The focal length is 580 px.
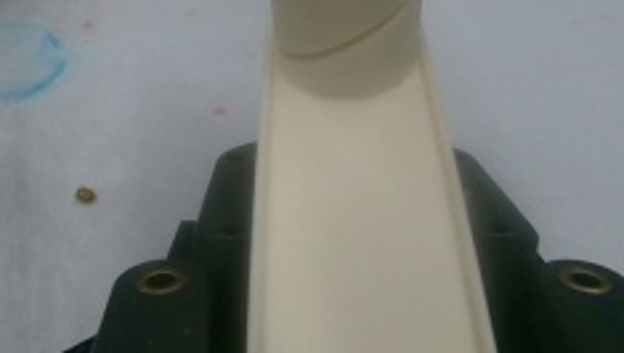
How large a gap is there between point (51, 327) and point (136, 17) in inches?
5.41

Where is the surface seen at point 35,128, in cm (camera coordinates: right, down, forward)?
(-9.2, -1.6, 18.9)

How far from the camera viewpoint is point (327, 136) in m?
0.093

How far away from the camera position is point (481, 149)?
0.201 m

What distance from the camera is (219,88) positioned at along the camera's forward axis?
0.689ft

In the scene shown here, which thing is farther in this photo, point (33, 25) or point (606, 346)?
point (33, 25)

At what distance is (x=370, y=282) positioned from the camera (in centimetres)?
7.6

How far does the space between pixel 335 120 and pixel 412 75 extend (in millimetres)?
19

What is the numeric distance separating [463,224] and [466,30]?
185 mm

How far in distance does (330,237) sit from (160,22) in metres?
0.180

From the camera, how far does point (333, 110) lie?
3.81 inches

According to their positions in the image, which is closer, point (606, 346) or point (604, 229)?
point (606, 346)

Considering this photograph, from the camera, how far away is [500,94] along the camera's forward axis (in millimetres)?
222

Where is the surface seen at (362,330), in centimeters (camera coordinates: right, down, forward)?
(0.6, 1.9, 7.1)

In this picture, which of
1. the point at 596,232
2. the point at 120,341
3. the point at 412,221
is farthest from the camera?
the point at 596,232

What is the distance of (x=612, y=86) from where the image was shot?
232 mm

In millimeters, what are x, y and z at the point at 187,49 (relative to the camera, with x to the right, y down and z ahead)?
(-49, -50, 224)

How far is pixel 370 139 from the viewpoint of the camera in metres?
0.093

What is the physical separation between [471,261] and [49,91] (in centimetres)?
17.4

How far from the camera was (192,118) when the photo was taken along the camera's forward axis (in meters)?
0.199

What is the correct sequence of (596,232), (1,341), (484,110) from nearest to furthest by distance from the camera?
1. (1,341)
2. (596,232)
3. (484,110)

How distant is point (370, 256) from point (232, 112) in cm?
13.3

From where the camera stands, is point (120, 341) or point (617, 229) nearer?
point (120, 341)
